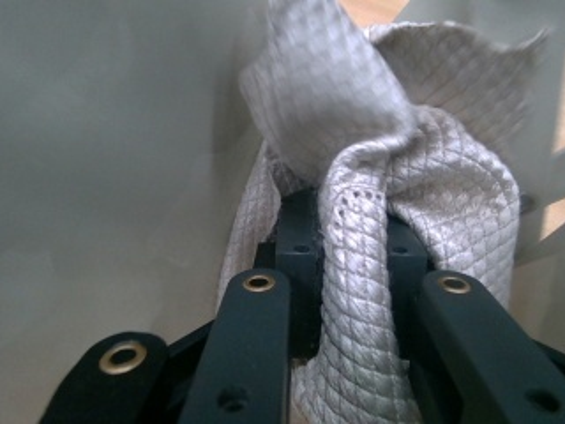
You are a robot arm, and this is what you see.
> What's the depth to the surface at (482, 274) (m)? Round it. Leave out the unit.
0.08
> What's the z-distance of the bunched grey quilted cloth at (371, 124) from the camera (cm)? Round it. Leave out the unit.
8
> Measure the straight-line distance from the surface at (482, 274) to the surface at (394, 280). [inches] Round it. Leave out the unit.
1
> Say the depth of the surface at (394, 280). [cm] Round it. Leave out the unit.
7
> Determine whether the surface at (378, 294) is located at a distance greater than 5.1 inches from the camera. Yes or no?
no
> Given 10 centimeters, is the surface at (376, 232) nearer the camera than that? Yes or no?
yes
